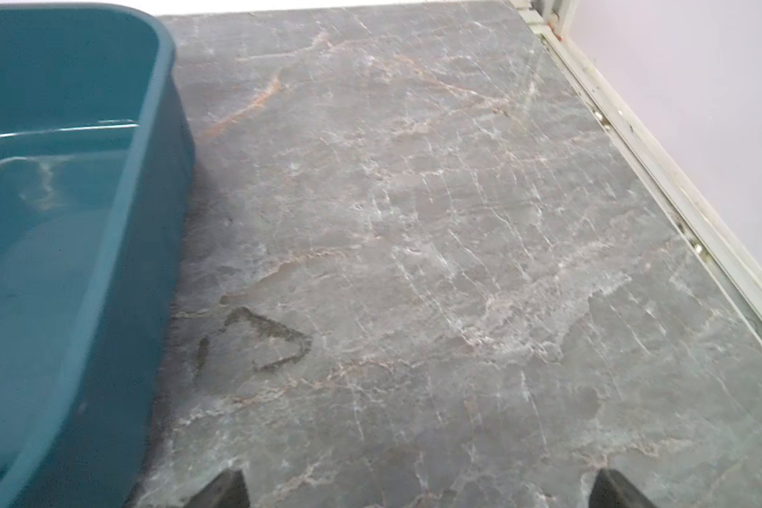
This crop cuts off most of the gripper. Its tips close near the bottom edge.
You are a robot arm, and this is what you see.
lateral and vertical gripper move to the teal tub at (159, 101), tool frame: Left by 0.104m and up by 0.067m.
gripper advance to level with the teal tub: 0.116m.
